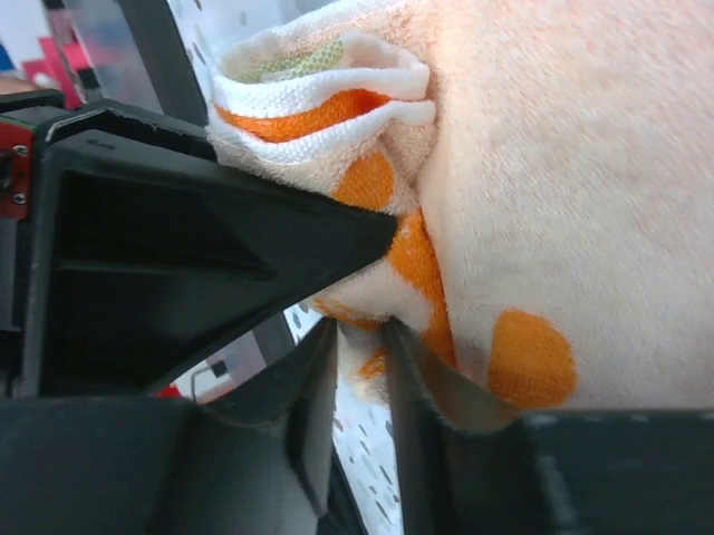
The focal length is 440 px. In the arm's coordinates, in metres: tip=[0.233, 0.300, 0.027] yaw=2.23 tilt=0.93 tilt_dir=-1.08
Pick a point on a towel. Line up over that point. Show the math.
Towel: pixel (536, 167)
Going straight down, the gripper lands at: (361, 327)
Gap right in the image ≈ 0.034 m
Gap up in the image ≈ 0.068 m
Image right, in the arm's axes = (cos(yaw), sin(yaw)) = (cos(2.23), sin(2.23)) = (-0.612, 0.790)
Image up, in the arm's axes = (-sin(yaw), cos(yaw)) = (-0.790, -0.612)
Move = gap right * image right + gap up * image up = 0.034 * (-0.612, 0.790) + 0.068 * (-0.790, -0.612) = (-0.075, -0.015) m
Goal = tip + move = (0.233, 0.300) + (-0.075, -0.015) = (0.158, 0.285) m
Distance to move = sqrt((-0.075)^2 + (-0.015)^2) = 0.076 m
Lined up before the move (within 0.02 m)? 0.076 >= 0.02, so no
